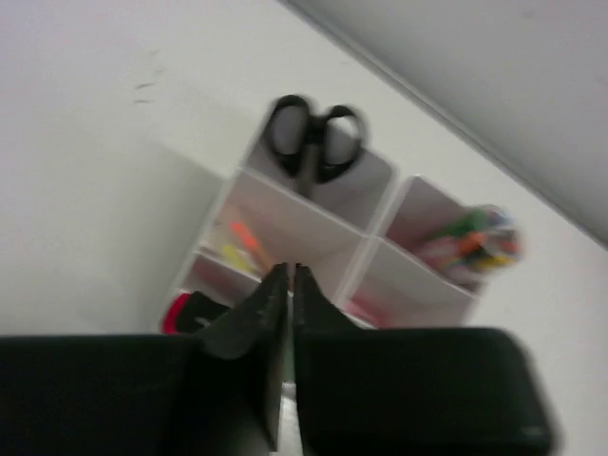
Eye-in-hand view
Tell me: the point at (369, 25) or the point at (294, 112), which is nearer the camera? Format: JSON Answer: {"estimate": "point at (294, 112)"}
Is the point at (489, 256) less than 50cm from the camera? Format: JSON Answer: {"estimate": true}
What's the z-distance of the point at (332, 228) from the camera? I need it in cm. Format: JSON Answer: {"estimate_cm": 24.5}
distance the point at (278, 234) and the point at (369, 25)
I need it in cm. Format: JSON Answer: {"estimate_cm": 38.2}
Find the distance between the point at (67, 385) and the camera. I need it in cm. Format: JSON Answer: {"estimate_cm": 3.1}
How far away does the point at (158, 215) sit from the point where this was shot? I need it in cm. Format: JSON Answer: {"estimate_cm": 30.1}
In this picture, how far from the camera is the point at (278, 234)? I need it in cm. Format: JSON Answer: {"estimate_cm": 27.1}
